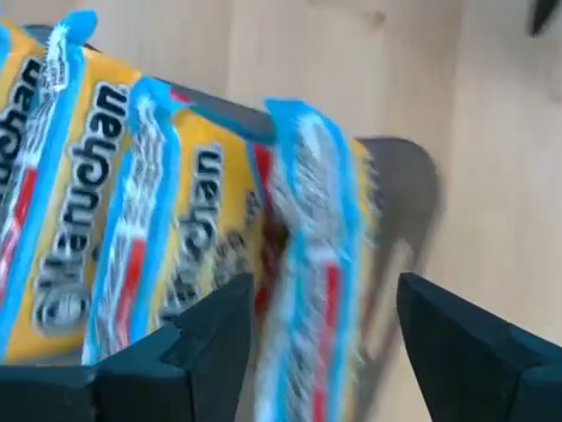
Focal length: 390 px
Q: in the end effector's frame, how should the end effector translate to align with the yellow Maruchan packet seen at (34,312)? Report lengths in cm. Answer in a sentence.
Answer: That's 9.2 centimetres to the left and 1.5 centimetres down.
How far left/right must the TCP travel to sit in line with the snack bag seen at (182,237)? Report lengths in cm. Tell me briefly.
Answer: From here, 4.6 centimetres to the left.
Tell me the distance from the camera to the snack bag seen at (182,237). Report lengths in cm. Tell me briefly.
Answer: Estimated at 13.1 centimetres.
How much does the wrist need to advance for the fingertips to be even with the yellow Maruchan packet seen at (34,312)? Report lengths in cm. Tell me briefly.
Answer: 0.9 centimetres or so.
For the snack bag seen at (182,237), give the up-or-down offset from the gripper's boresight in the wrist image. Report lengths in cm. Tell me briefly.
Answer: A correction of 0.5 centimetres up.
